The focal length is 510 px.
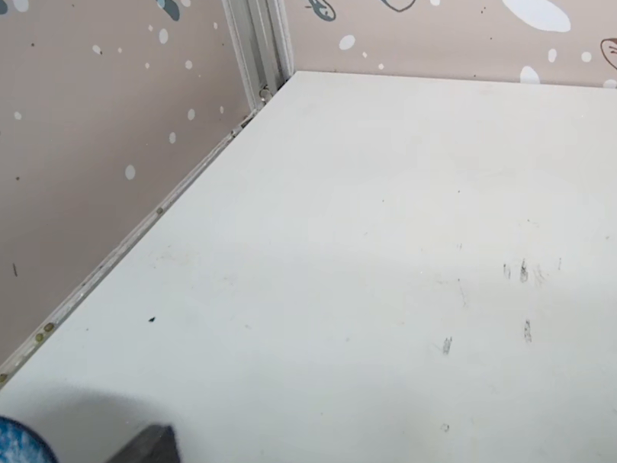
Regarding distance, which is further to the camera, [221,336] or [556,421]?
[221,336]

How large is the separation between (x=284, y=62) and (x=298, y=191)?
0.741ft

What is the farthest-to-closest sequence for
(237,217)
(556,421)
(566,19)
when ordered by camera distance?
(566,19)
(237,217)
(556,421)

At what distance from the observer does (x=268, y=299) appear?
0.974 ft

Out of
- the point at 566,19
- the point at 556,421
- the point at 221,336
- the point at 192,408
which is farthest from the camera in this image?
the point at 566,19

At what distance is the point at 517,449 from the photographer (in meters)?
0.207

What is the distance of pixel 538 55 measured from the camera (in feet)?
1.429

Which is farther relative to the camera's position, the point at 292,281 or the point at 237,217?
the point at 237,217

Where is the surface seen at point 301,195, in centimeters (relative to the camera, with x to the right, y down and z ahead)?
(-0.2, -2.4, 35.9)

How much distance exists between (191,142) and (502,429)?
364 mm

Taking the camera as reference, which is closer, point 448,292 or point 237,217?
point 448,292

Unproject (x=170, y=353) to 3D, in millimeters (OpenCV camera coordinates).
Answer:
(-63, 53, 286)

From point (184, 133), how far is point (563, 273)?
34.0cm

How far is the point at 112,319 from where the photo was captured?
1.026ft

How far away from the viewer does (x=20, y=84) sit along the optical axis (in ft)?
1.150

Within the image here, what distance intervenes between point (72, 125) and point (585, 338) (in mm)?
344

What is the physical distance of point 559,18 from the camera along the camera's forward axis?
40.8 centimetres

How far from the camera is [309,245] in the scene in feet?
1.054

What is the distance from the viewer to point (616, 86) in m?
0.419

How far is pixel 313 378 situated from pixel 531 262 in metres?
0.129

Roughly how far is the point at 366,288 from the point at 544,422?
4.35 inches

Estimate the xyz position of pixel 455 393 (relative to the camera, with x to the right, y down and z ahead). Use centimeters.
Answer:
(6.6, 6.6, 23.1)

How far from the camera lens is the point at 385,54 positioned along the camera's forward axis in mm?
497
